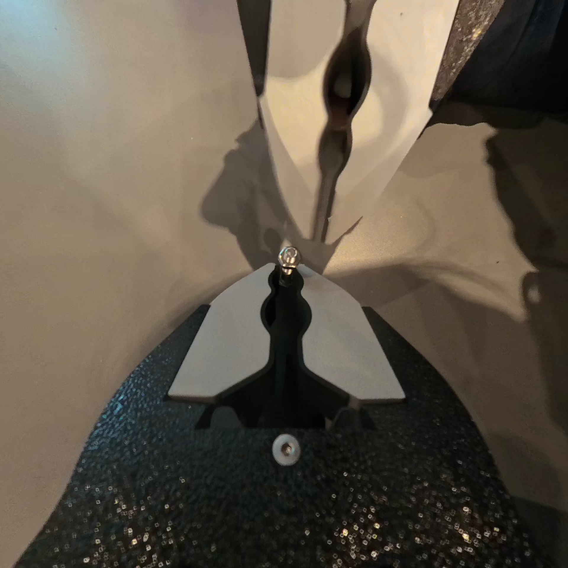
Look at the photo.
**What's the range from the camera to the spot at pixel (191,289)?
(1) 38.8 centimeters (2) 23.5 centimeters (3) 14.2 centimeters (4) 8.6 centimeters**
(3)

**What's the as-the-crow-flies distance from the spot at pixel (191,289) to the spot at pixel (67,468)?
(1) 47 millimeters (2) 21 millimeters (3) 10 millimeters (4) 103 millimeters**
(4)

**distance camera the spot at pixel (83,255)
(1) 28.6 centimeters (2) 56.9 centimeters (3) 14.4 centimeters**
(3)

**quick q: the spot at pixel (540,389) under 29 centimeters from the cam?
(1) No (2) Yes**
(2)

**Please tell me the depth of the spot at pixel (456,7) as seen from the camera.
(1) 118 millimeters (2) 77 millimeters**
(2)

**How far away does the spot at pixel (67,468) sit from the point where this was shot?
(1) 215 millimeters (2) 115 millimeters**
(2)

